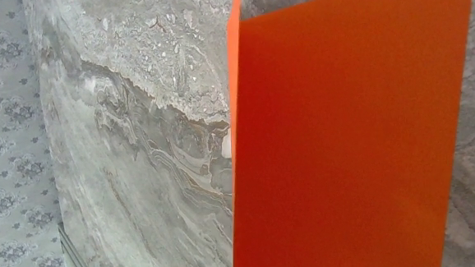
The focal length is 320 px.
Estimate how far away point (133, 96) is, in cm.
25.3
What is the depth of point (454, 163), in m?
0.090
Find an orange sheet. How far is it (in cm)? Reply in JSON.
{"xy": [348, 77], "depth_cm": 10.5}
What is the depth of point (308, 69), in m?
0.116
